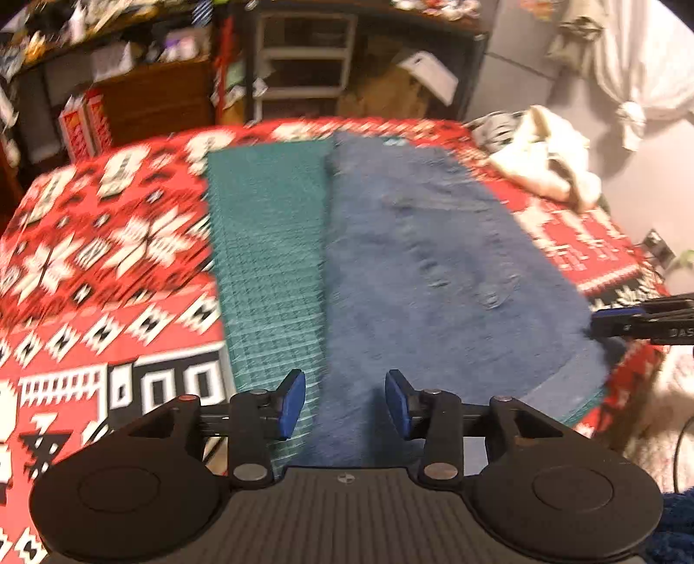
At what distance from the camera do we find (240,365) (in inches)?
8.00

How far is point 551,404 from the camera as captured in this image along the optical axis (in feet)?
0.646

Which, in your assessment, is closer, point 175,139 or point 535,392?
point 535,392

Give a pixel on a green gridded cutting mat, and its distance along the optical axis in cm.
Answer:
(264,242), 27.3 cm

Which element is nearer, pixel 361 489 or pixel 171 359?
pixel 361 489

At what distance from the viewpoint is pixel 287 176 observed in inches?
13.51

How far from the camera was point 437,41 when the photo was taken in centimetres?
104.1

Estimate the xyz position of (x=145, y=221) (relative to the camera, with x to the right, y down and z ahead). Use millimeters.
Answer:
(-206, -83, 276)

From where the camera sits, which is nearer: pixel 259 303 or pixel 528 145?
pixel 259 303

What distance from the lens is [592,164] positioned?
1.145m

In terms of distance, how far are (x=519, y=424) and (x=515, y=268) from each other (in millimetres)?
232

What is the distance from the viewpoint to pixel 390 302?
22.6 centimetres

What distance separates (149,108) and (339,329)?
4.552 feet

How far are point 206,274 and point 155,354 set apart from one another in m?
0.079

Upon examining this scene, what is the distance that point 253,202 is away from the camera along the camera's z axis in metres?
0.307

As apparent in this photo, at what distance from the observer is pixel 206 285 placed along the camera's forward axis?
24.0 centimetres

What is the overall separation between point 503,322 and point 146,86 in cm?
143.6

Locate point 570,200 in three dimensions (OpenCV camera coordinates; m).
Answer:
(0.352, -0.161, 0.401)
